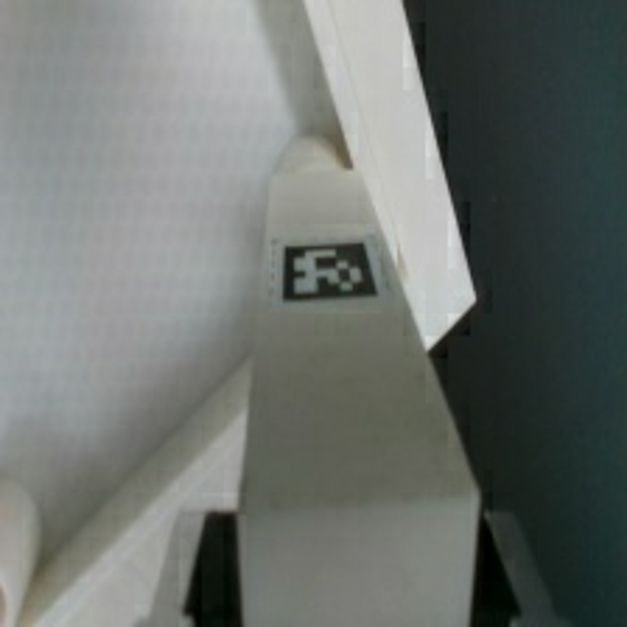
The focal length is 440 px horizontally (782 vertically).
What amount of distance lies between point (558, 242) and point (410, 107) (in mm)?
95

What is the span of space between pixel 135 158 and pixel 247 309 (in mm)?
56

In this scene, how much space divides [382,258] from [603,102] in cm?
14.1

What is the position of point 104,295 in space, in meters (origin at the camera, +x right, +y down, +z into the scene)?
(-0.090, -0.003, 0.186)

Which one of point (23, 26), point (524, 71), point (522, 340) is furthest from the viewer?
point (522, 340)

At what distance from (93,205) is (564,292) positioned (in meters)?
0.21

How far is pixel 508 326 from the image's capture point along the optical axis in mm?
210

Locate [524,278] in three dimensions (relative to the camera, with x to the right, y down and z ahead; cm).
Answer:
(9.5, -0.8, 20.5)

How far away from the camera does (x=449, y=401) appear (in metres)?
0.22

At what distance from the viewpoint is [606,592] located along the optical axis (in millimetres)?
257

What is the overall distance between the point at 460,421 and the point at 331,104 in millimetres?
110

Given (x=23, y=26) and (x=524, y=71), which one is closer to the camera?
(x=23, y=26)

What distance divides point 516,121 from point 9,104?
0.20 metres

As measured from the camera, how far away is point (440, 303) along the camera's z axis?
0.17m

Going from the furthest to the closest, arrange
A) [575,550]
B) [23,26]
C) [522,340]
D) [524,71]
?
[575,550] → [522,340] → [524,71] → [23,26]

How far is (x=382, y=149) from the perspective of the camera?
155 mm

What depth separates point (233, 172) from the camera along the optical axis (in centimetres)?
18.0

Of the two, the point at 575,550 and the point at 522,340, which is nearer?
the point at 522,340

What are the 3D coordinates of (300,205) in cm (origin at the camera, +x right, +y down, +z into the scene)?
(-0.5, -1.7, 12.8)

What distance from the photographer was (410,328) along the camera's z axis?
88 millimetres

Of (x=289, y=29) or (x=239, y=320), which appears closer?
(x=289, y=29)

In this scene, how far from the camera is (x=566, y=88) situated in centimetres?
18.6

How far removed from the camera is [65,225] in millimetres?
178
